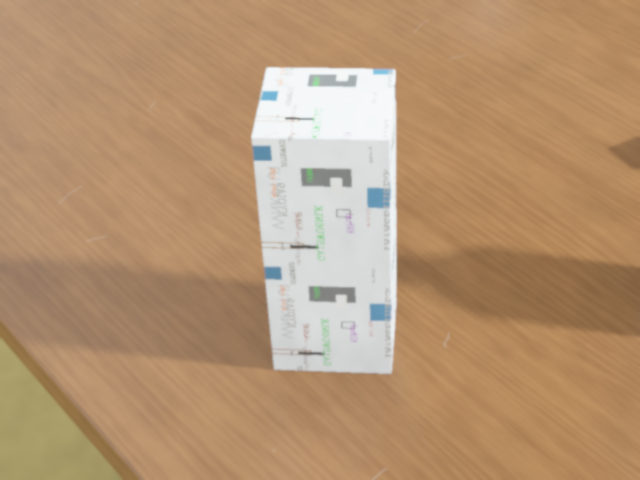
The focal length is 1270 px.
How wide should I open the fingers to get around the box?
(A) 32.0 centimeters
(B) 8.1 centimeters
(C) 16.0 centimeters
(D) 4.0 centimeters
=> B
